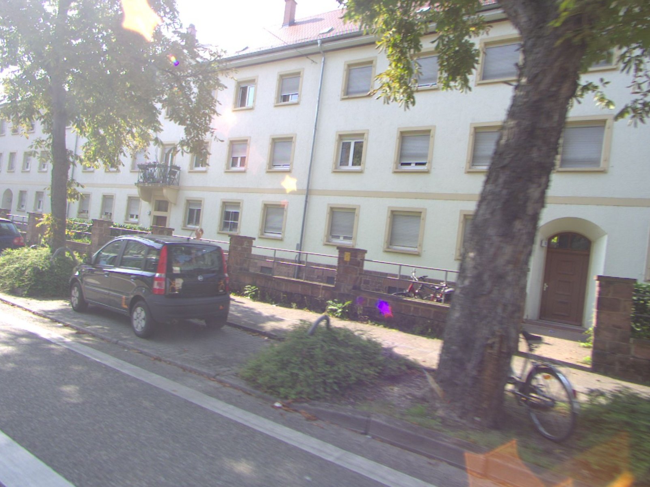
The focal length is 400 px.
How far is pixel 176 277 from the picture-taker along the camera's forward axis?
616cm

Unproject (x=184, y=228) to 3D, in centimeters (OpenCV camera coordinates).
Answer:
(-758, -76, 2150)

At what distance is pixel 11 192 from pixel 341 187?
30.8 meters

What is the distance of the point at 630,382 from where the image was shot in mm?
6480

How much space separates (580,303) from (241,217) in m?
14.2

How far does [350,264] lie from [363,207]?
6.98 metres

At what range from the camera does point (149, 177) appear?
73.3 ft

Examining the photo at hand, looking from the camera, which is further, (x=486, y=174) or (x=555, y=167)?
(x=486, y=174)

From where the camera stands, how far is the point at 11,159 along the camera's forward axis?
109 feet

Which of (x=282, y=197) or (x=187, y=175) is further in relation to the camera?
(x=187, y=175)

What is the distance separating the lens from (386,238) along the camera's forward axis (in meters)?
15.6

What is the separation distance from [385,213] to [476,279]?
1181 centimetres

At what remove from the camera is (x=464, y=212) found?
14169 mm

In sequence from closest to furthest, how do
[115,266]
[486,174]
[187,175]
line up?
[486,174] → [115,266] → [187,175]

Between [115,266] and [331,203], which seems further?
[331,203]

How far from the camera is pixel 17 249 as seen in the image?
945 centimetres

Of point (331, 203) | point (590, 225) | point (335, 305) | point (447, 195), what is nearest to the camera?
point (335, 305)

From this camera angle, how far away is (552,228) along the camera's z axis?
13077 millimetres

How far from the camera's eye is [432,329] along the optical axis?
8.35 metres

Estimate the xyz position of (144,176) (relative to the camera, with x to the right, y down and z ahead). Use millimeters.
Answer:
(-10198, -3623, 22530)

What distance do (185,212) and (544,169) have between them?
2024 cm

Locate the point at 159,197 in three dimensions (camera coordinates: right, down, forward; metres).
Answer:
(-9.45, -2.51, 22.81)

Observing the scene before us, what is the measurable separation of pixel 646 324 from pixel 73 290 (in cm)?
1043
